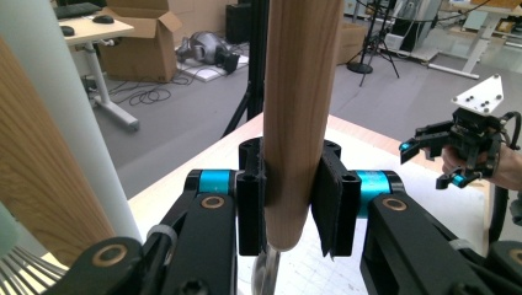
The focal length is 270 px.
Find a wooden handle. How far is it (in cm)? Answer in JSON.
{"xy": [305, 21], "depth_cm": 6.5}
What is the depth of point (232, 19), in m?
3.168
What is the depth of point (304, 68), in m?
0.070
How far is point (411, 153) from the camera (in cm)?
43.7
